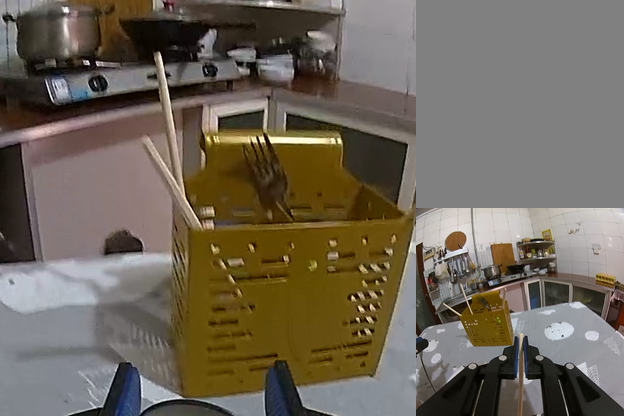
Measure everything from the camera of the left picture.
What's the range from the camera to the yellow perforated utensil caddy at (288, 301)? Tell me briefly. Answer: I'd say 29.2 centimetres.
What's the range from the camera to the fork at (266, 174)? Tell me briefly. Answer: I'd say 33.8 centimetres.
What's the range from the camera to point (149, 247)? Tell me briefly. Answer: I'd say 149.4 centimetres.
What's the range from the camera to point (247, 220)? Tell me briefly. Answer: I'd say 35.1 centimetres.
